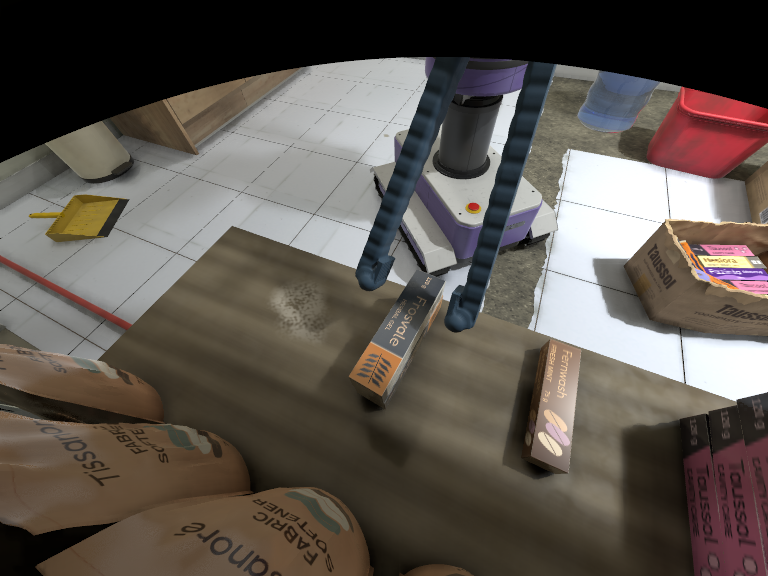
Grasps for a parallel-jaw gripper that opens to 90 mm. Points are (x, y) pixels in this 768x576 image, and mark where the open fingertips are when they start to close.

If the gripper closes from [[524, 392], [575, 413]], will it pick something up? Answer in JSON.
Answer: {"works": true}

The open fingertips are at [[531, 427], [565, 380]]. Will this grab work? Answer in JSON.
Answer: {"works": false, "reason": "too_narrow"}

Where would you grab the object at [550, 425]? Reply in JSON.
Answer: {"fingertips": [[519, 379], [580, 427]]}

